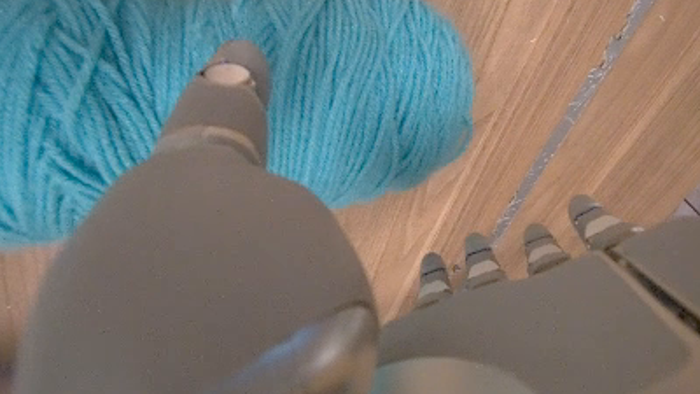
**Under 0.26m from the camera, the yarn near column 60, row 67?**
yes

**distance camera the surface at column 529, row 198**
approximately 0.360m

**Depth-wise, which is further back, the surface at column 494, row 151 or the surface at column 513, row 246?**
the surface at column 513, row 246

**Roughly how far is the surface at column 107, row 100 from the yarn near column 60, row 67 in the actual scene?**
approximately 0.015m

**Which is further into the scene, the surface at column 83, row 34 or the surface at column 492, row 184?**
the surface at column 492, row 184

